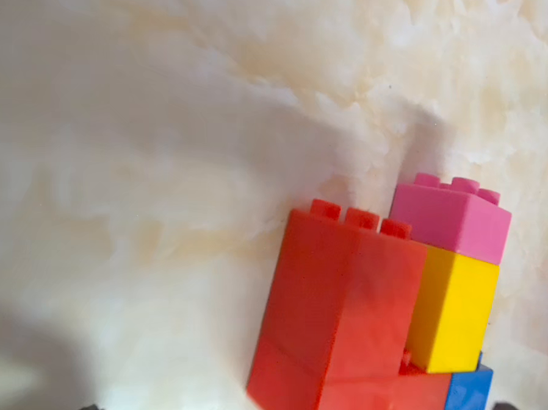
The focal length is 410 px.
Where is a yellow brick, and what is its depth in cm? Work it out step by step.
Pixel: (458, 282)
Opposite edges: (439, 372), (464, 255)
Span in pixels = √((464 − 439)² + (372 − 255)²) = 120 px
Actual span ≈ 4.0 cm
Depth = focal length × actual span ÷ span in pixels = 410 × 4.0 ÷ 120 = 13.7 cm
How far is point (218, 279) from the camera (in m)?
0.122
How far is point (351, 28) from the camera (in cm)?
13.9
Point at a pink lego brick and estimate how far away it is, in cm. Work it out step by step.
Pixel: (458, 222)
Opposite edges: (394, 196), (508, 230)
Span in pixels = √((508 − 394)² + (230 − 196)²) = 119 px
Actual span ≈ 4.5 cm
Depth = focal length × actual span ÷ span in pixels = 410 × 4.5 ÷ 119 = 15.5 cm
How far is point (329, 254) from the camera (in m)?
0.118
